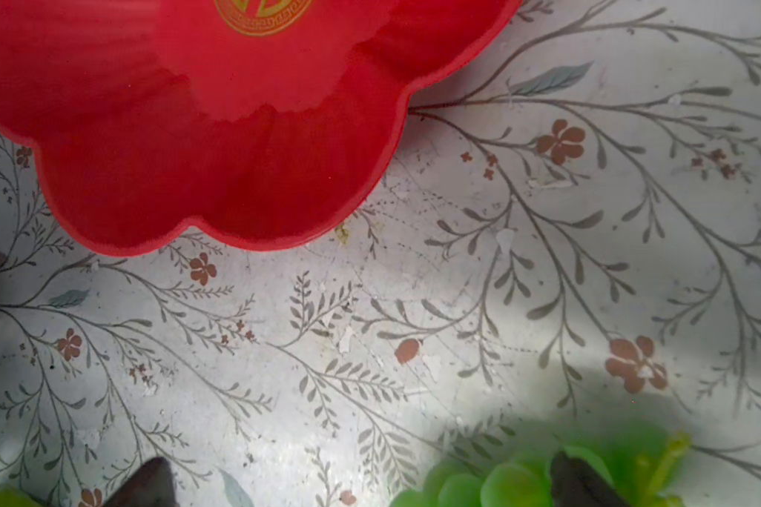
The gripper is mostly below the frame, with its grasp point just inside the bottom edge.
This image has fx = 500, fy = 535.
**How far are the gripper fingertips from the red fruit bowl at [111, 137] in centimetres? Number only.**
18.6

